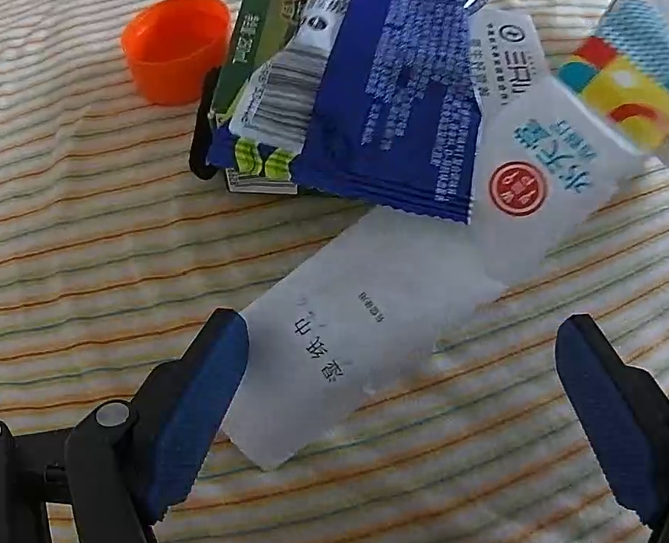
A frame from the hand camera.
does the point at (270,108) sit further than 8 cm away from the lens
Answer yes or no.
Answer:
Yes
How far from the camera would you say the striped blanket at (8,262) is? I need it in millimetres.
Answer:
150
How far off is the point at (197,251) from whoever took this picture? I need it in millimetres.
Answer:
154
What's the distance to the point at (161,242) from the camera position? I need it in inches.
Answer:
6.1
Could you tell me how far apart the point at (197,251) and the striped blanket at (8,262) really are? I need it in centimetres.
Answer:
7.9
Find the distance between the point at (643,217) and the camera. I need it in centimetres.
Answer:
16.0
